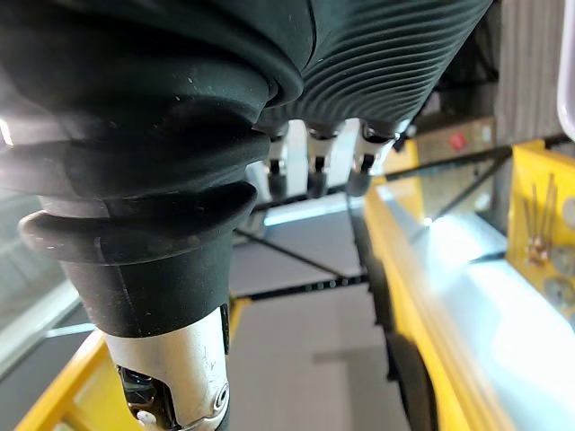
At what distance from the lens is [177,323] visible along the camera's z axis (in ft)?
0.215

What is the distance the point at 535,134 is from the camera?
1000mm

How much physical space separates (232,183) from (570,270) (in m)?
0.995

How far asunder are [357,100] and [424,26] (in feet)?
0.097

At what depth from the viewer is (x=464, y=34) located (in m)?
0.069

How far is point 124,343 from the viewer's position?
0.065 m

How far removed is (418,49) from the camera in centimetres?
6.8

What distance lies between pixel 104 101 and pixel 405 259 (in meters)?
0.600

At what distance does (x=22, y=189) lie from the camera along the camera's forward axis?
50mm

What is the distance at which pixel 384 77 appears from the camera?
0.259 feet

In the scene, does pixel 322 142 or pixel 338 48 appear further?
pixel 322 142

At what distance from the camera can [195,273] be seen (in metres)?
0.064

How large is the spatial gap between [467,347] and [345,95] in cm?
42.2

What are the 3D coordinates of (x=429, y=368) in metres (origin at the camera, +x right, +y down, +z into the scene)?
(0.207, 0.196, 0.378)

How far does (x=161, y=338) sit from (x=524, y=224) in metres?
1.142

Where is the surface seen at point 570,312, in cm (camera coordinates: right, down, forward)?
(79.8, 23.1, 72.1)

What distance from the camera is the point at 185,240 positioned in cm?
5.5

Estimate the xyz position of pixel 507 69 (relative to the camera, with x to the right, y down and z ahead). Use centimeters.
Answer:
(93.3, -66.0, 108.9)

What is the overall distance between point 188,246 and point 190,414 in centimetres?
5.0

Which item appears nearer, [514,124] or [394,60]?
[394,60]

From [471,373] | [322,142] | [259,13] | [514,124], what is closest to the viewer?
[259,13]

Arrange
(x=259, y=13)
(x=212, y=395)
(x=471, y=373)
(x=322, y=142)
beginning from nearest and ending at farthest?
1. (x=259, y=13)
2. (x=212, y=395)
3. (x=322, y=142)
4. (x=471, y=373)

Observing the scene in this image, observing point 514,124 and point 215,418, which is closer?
point 215,418
